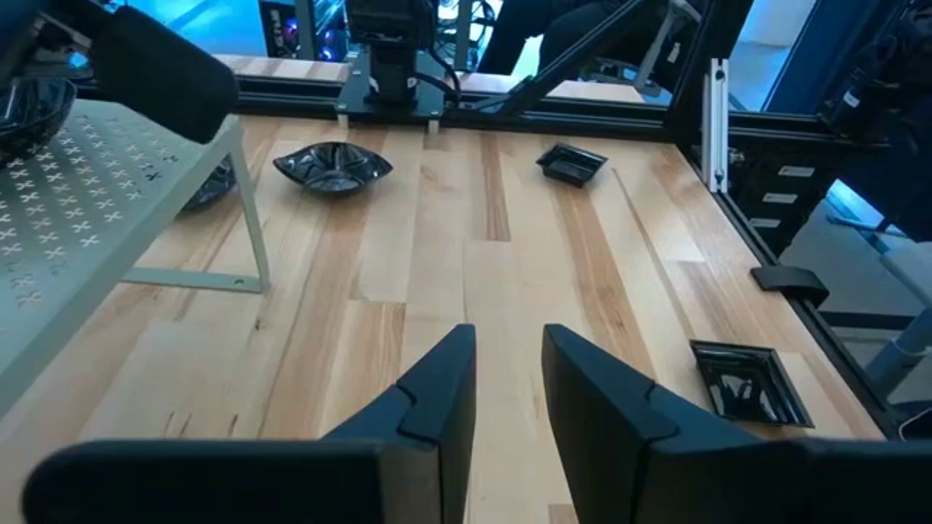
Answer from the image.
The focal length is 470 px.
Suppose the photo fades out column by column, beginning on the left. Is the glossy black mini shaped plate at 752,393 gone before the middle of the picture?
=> no
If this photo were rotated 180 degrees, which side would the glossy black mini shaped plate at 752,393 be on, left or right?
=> left
